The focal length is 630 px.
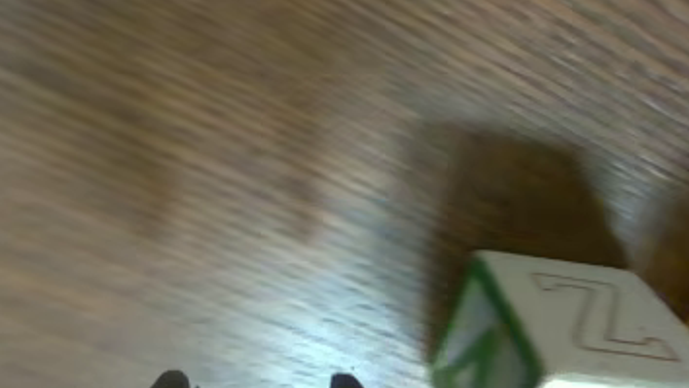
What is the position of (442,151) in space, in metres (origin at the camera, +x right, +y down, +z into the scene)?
(0.016, -0.007, 0.106)

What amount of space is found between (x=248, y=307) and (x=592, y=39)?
72 millimetres

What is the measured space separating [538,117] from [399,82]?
0.078 feet

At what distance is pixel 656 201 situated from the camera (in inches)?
4.61

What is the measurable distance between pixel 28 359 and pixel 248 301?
0.145ft

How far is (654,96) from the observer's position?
10.7 cm

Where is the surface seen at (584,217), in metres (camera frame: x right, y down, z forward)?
(0.041, 0.004, 0.116)

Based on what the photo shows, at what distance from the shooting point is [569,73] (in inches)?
4.04

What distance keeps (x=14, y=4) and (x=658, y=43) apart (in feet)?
0.316

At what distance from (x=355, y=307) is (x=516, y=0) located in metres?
0.059

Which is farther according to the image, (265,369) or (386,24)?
(265,369)

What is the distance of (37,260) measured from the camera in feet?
0.341

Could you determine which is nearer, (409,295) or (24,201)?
(24,201)

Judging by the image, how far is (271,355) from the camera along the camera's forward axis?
12.2 cm

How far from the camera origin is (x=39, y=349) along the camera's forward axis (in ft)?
0.372

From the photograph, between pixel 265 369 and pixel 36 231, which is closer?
pixel 36 231

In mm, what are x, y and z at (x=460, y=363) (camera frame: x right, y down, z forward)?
(20, 29, 114)

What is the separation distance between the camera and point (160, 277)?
0.110 metres

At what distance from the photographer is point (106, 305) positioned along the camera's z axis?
0.363 feet

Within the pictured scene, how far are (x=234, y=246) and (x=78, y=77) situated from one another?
39mm

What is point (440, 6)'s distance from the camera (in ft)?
0.309
